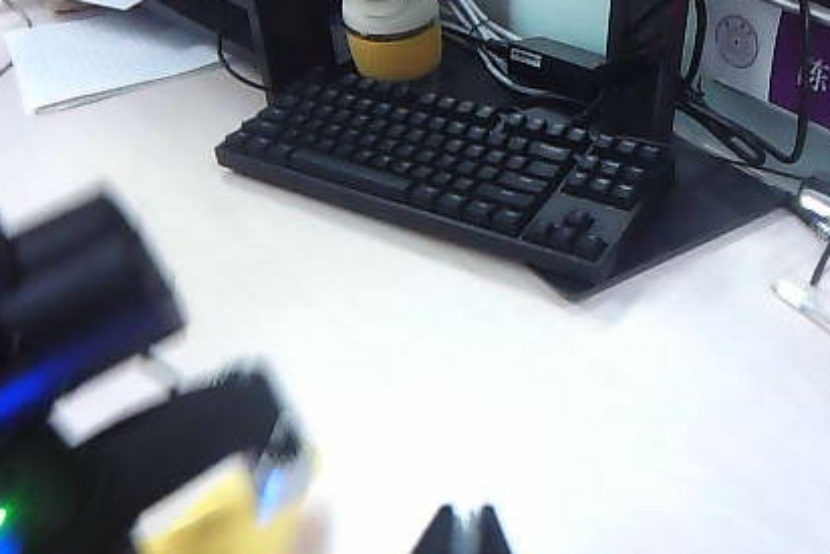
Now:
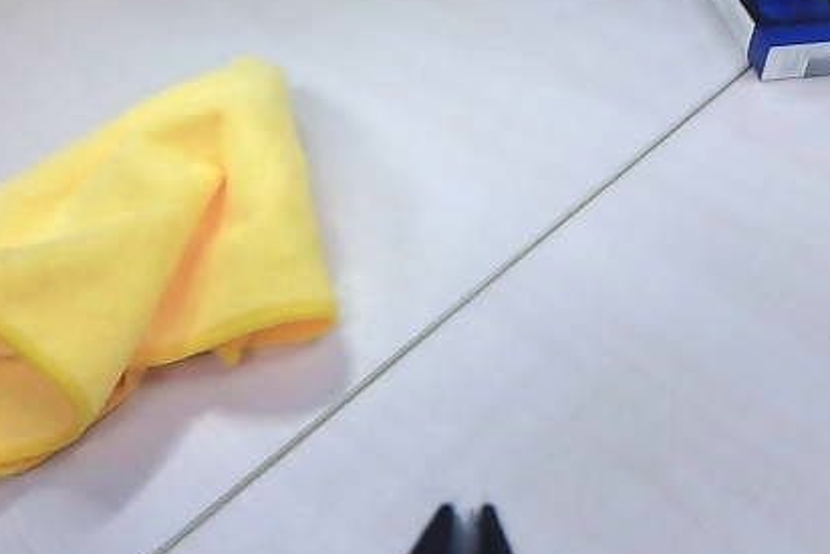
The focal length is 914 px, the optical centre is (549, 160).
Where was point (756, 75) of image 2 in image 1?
out of view
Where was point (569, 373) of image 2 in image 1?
out of view
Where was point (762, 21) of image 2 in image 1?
out of view
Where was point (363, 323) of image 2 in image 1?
out of view
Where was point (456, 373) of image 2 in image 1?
out of view
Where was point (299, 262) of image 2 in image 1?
out of view
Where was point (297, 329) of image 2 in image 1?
out of view
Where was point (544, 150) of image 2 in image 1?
out of view
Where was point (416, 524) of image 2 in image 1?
out of view
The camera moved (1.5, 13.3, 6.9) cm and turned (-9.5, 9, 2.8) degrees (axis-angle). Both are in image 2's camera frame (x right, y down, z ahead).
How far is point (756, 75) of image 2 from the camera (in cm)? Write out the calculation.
Same point in image 1: out of view, so can't triangulate
Depth by eye ≈ 48.0 cm
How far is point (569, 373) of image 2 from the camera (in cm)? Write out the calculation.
Same point in image 1: out of view, so can't triangulate
Depth by eye ≈ 33.4 cm
